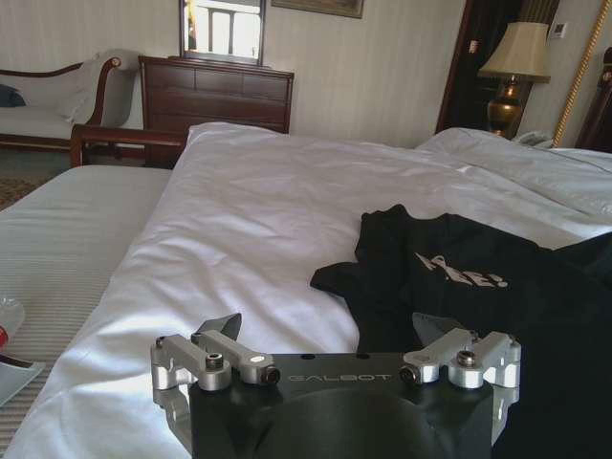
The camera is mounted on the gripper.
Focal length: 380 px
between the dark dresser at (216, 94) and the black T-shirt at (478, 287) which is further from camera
I'd go with the dark dresser.
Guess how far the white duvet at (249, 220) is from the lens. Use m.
Roughly 0.69 m from the viewpoint.
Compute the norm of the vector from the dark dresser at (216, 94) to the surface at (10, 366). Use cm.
My estimate is 277 cm.
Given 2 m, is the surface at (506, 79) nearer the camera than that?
no
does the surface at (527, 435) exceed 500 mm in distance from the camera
no
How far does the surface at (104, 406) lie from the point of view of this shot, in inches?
Looks like 12 in.
